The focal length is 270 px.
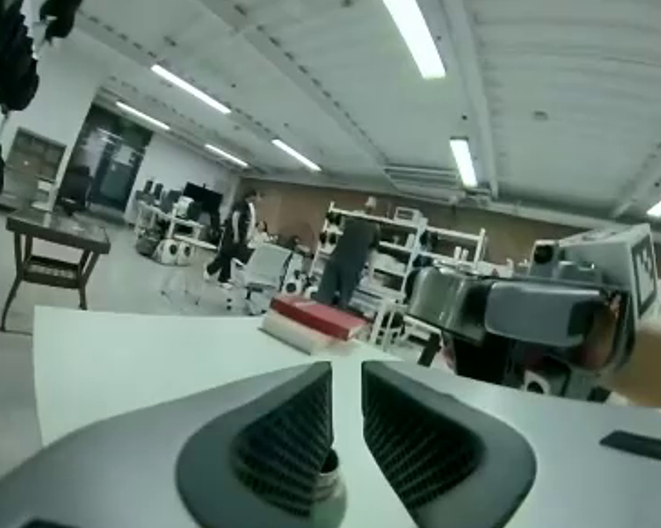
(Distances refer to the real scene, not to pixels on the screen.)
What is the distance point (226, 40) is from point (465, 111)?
2840mm

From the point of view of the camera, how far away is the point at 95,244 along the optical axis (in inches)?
52.95

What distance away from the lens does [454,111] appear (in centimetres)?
261.4

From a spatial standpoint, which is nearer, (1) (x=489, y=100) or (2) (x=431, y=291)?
(2) (x=431, y=291)

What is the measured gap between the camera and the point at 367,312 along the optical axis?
321.0 cm

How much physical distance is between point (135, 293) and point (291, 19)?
3.203 m

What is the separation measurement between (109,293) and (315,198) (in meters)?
4.016

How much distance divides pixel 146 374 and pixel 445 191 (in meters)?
4.868

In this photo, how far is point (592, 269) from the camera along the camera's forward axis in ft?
0.462

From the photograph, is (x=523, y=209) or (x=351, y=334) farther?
(x=523, y=209)

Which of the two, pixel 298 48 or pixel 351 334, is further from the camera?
pixel 298 48

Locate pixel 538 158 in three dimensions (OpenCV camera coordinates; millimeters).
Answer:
(2691, -1302, 2830)

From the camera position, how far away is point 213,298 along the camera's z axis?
3.507 metres

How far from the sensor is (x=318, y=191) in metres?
5.491

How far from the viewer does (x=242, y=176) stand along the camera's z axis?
5793 millimetres

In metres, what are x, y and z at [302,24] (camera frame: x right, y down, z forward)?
(-0.284, -2.186, 1.956)

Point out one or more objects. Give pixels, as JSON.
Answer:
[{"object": "bottle", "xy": [329, 478]}]

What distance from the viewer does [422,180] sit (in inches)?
178.30
